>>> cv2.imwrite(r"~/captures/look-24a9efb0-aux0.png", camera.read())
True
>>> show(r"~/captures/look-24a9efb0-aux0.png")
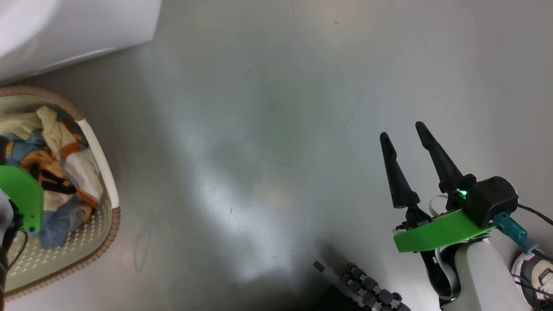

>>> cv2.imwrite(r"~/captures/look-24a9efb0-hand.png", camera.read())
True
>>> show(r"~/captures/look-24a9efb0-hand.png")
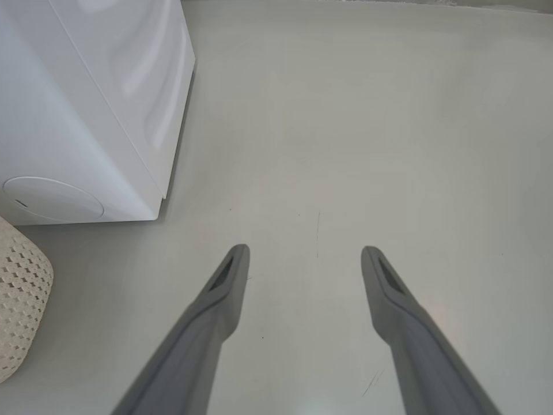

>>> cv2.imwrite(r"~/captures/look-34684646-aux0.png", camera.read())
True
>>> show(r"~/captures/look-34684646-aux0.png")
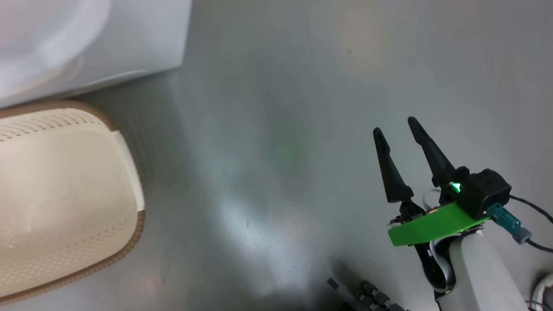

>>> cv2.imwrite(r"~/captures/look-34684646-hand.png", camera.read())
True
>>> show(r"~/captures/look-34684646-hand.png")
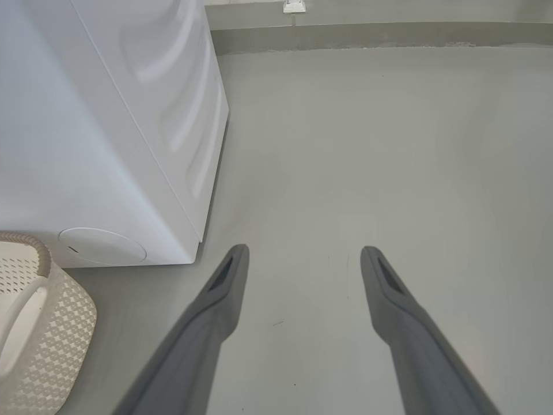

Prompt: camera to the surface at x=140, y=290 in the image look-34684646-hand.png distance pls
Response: Approximately 425 mm

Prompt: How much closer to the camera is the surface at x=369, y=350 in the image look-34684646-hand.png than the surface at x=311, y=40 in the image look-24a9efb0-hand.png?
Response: 333 mm

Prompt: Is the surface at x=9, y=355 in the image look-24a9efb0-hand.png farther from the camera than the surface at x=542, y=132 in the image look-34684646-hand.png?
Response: No

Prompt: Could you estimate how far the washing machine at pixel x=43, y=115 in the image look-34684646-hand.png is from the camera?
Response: Approximately 223 mm

